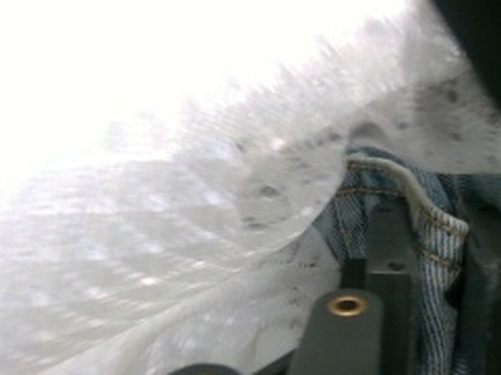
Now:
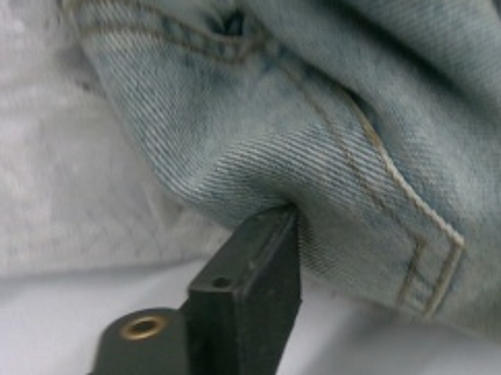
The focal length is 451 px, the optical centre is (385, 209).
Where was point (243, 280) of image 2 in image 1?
on the gripper
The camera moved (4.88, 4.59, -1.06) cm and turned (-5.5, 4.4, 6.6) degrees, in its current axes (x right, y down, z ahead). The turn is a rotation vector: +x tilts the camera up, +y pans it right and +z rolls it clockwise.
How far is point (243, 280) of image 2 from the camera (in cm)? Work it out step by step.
Match in image 1: it moves with the camera, so can't triangulate
Depth ≈ 6.7 cm
